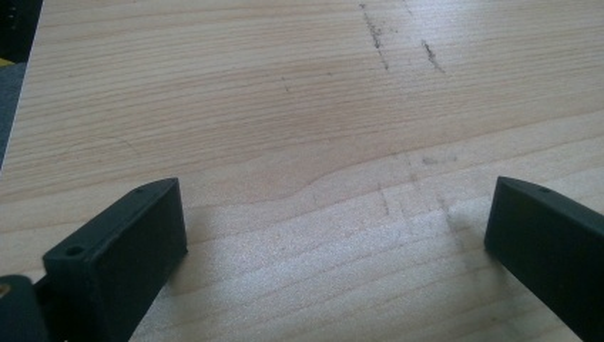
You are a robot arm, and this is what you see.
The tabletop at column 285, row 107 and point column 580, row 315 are 10.1 cm apart.
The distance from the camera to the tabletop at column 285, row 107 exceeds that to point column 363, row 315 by 3.3 cm.
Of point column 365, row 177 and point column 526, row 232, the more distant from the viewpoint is point column 365, row 177.
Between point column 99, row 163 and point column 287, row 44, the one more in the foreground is point column 99, row 163.
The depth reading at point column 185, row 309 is 8.9 cm.
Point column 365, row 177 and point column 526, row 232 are 4.8 cm apart.
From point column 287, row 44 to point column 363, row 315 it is 11.0 cm.
